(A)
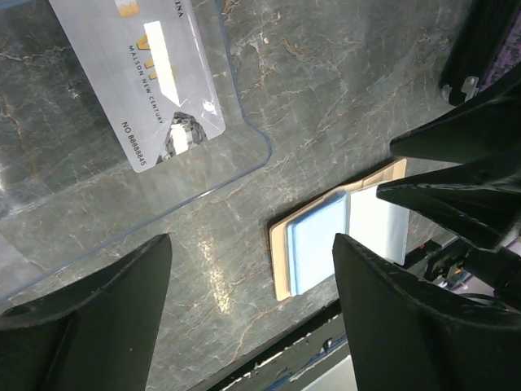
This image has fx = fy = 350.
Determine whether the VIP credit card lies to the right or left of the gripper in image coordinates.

Left

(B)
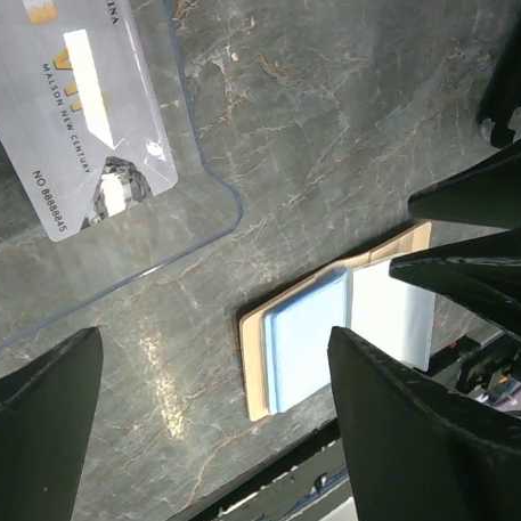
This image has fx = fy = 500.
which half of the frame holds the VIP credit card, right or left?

Left

